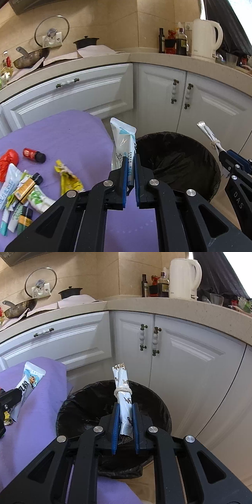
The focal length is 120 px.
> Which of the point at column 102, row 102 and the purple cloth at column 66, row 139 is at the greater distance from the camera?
the point at column 102, row 102
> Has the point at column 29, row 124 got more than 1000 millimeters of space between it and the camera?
no
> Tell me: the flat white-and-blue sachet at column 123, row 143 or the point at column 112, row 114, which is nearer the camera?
the flat white-and-blue sachet at column 123, row 143
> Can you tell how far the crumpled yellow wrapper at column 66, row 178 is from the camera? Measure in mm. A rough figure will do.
approx. 158 millimeters
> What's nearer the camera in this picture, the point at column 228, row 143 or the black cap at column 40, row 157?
the black cap at column 40, row 157
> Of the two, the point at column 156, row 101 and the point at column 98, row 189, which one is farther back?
the point at column 156, row 101
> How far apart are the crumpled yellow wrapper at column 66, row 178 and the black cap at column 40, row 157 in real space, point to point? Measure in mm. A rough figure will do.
approx. 94 millimeters
